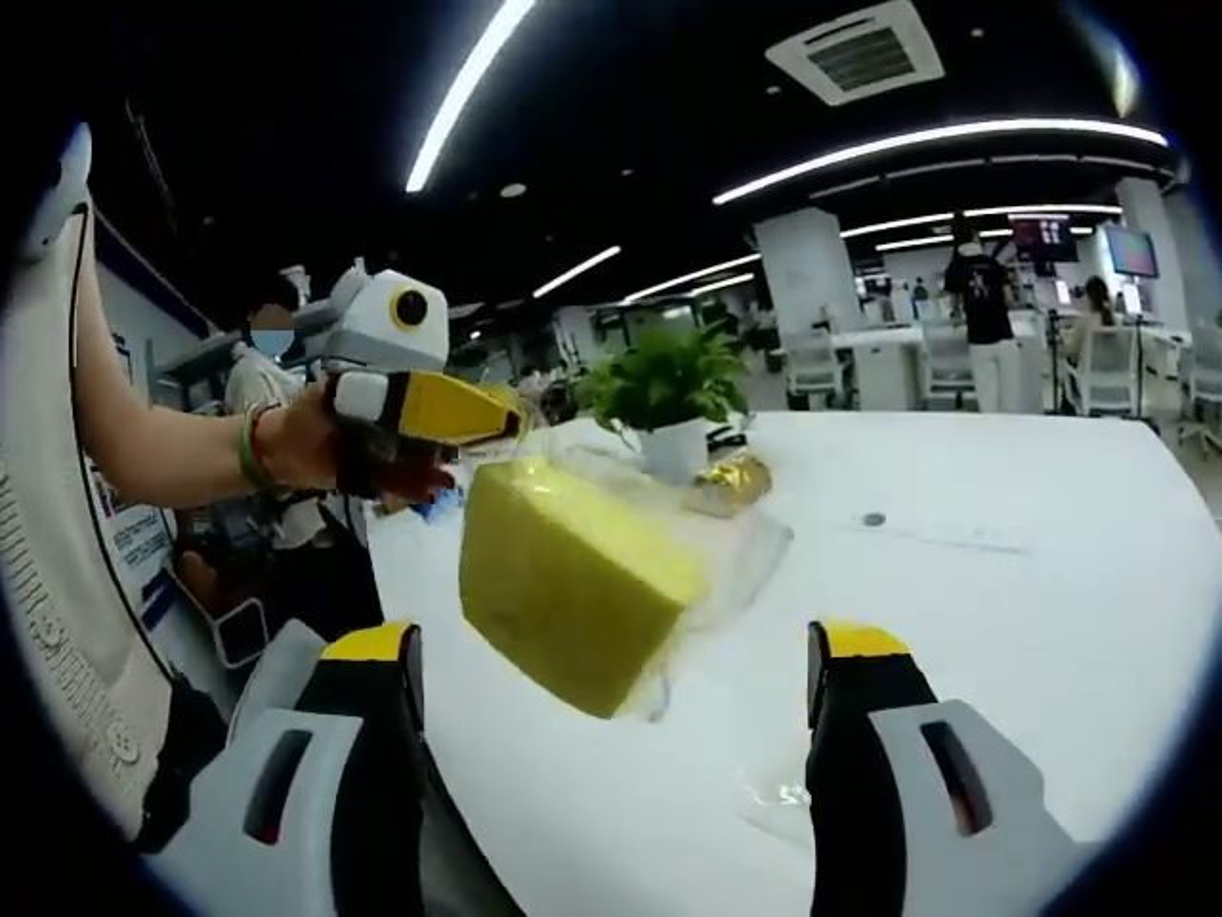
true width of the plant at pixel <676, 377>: 18.9 cm
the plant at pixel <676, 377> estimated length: 34.4 cm
